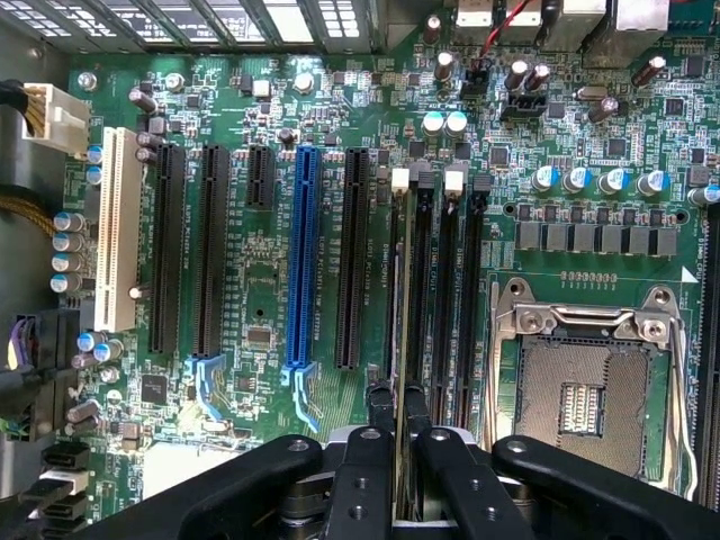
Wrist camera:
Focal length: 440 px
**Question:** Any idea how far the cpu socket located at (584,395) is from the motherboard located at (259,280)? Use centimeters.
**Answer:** Roughly 14.2 cm in a straight line.

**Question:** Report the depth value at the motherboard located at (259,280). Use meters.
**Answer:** 0.193 m or so.

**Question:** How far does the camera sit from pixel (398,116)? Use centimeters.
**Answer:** Roughly 18.6 cm.

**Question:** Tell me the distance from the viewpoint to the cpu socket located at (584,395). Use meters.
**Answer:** It's roughly 0.176 m from the lens.

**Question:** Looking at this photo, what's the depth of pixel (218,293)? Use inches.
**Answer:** I'd estimate 7.6 in.

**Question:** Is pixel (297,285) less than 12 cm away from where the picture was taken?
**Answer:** Nope

